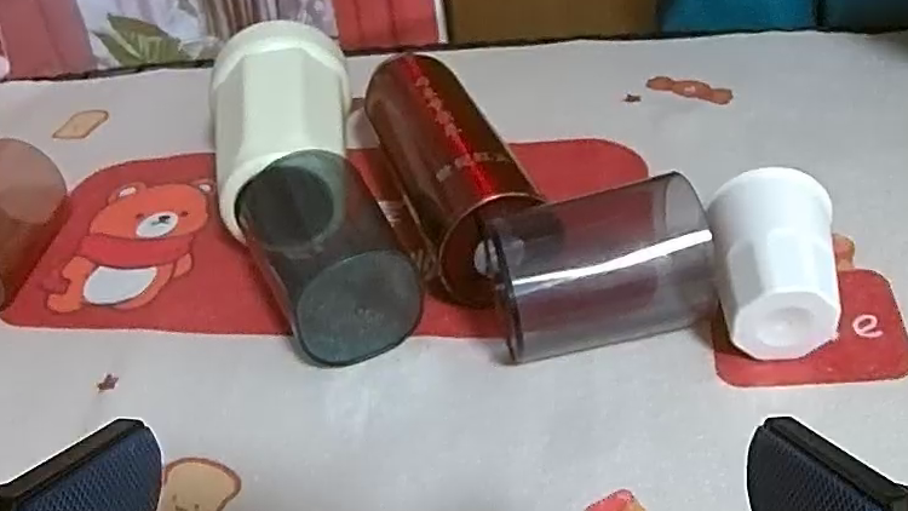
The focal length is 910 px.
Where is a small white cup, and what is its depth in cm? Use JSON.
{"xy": [769, 214], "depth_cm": 37.2}
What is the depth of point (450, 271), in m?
0.42
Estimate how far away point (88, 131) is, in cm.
65.2
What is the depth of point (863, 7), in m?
0.63
